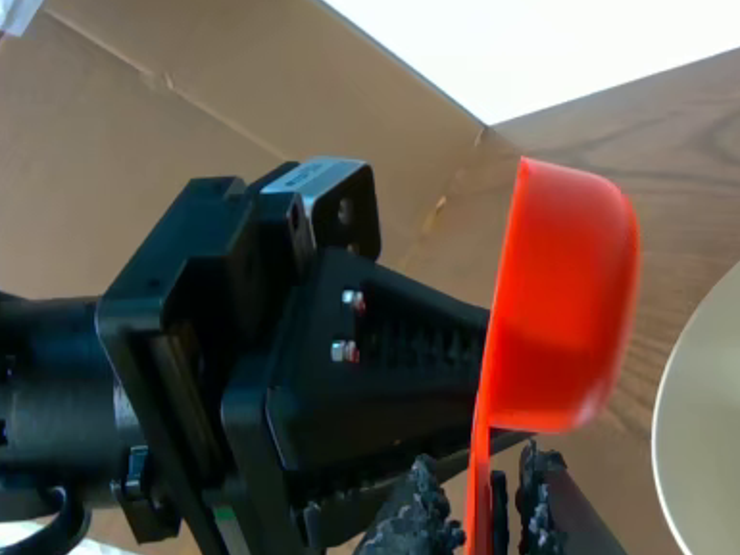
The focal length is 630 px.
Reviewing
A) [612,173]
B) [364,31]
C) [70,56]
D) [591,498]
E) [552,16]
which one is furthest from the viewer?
[364,31]

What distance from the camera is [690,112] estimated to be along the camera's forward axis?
52.2 centimetres

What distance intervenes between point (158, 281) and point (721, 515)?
0.710 ft

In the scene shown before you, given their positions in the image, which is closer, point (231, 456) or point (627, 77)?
point (231, 456)

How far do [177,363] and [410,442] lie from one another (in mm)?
54

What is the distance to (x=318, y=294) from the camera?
15.8cm

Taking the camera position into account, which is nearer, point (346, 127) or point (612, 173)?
point (612, 173)

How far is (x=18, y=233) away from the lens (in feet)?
2.799

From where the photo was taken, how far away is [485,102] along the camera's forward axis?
2.987ft

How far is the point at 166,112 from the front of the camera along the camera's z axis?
0.875m

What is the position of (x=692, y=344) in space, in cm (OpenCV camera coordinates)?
(14.5, 3.0, 26.2)

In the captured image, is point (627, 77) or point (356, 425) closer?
point (356, 425)

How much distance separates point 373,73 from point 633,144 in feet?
1.508

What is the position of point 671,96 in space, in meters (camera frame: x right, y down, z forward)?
(0.288, -0.173, 0.563)

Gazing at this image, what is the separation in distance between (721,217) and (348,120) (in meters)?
0.608

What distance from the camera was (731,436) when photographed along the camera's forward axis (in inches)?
9.83

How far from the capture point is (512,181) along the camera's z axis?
0.788m

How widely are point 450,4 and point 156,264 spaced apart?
0.685 m

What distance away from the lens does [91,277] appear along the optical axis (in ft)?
2.877

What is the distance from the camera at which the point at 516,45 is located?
0.721 metres

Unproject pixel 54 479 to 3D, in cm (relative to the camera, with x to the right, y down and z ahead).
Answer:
(-7.0, 4.6, 15.0)

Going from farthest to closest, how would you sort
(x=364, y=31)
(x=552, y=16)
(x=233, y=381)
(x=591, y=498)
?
(x=364, y=31) > (x=552, y=16) > (x=591, y=498) > (x=233, y=381)

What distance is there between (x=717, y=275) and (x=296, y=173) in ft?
1.046
